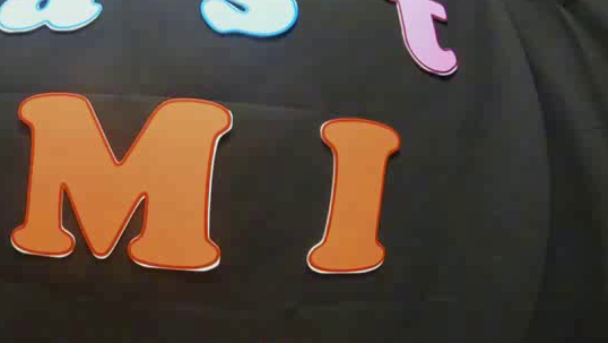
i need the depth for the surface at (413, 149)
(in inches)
Roughly 28.3 inches from the viewpoint.

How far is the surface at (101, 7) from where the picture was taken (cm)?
53.9 centimetres.

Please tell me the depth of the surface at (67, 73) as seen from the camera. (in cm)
It's 50.5 centimetres away.

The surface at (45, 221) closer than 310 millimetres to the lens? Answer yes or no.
no

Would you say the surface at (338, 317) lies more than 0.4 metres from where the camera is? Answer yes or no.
yes

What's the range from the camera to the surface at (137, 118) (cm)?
It's about 53.5 centimetres away.

